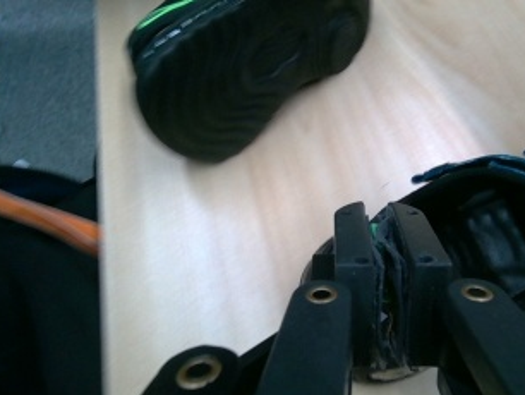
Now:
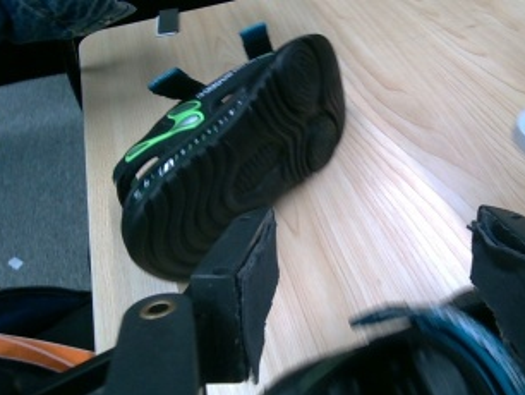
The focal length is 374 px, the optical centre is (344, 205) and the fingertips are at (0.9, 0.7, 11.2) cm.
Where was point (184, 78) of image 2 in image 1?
out of view
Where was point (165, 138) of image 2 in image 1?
[182, 5]
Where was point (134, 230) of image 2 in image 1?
[146, 88]
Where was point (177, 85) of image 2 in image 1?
out of view
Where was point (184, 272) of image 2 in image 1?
[193, 146]
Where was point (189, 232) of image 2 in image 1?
[201, 103]
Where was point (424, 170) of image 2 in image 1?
[445, 86]
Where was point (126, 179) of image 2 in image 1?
[138, 44]
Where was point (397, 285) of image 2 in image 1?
[403, 188]
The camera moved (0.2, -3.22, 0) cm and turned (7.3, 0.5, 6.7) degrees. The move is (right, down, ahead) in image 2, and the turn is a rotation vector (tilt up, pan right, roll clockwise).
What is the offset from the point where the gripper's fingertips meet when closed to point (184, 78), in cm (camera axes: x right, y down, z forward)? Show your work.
In image 1: out of view, so can't triangulate
Depth by eye ≈ 20.7 cm
Right of the camera = (x − centre x) × depth ÷ focal length = (184 − 344) × 20.7 ÷ 374 = -8.9 cm
Down from the camera = (y − centre y) × depth ÷ focal length = (78 − 205) × 20.7 ÷ 374 = -7.0 cm
From the fingertips = (right, down, depth) − fingertips = (-8.9, -7.0, 20.7) − (0.9, 0.7, 11.2) = (-9.8, -7.7, 9.5) cm
Between the fingers? no
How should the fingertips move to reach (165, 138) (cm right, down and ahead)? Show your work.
In image 1: (182, 5)
Lens distortion: small
Corrected for the turn = (182, 5) rotated by (-7.3, -0.5, -6.7) degrees = (168, 81)
Parallax in y = 81 − 138 = -57 px
Pixels from centre = 81 − 205 = -124 px
Depth = (focal length × move down − pixels from centre × move ahead) ÷ parallax = (374 × (-3.22) − (-124) × 0) ÷ (-57) = (-1204.28 − 0) ÷ (-57) = -1204.28 ÷ (-57) = 21.1 cm
Right of the camera = (x − centre x) × depth ÷ focal length = (165 − 344) × 21.1 ÷ 374 = -10.1 cm
Down from the camera = (y − centre y) × depth ÷ focal length = (138 − 205) × 21.1 ÷ 374 = -3.8 cm
From the fingertips = (right, down, depth) − fingertips = (-10.1, -3.8, 21.1) − (0.9, 0.7, 11.2) = (-11.0, -4.5, 9.9) cm
Between the fingers? no
